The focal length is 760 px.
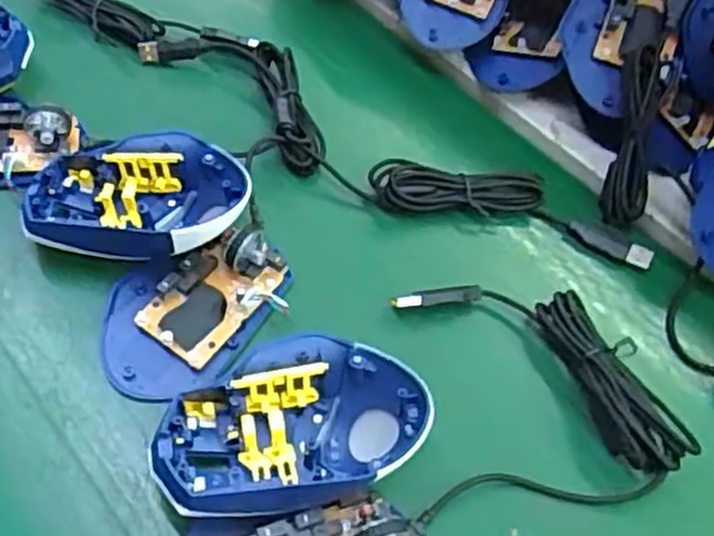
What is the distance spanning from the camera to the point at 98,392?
14.32 inches

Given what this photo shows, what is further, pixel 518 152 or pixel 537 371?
pixel 518 152

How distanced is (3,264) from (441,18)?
1.025ft

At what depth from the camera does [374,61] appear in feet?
1.691

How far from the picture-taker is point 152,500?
34.0cm

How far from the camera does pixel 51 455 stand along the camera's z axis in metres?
0.346

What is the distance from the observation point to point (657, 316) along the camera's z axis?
430 mm

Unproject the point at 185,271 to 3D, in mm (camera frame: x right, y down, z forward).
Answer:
(-89, 2, 387)

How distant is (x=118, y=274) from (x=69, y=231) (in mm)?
37

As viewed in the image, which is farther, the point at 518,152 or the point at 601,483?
the point at 518,152

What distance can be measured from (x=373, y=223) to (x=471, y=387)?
11.3 centimetres

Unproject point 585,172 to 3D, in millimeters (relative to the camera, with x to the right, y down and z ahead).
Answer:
(140, -59, 482)

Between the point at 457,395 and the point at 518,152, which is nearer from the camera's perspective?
the point at 457,395

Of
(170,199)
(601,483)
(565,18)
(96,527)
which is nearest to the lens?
(96,527)

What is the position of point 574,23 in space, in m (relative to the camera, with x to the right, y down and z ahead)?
(0.132, -0.149, 0.473)

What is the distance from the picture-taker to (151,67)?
0.492 meters

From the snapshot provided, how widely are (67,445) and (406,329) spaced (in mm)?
181

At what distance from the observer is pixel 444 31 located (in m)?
0.502

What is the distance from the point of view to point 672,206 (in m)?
0.470

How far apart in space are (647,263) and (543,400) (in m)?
0.109

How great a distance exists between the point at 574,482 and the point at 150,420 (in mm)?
202

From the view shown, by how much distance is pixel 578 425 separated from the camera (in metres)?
0.391

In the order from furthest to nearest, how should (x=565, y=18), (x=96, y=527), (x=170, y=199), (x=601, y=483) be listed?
(x=565, y=18) > (x=170, y=199) > (x=601, y=483) > (x=96, y=527)
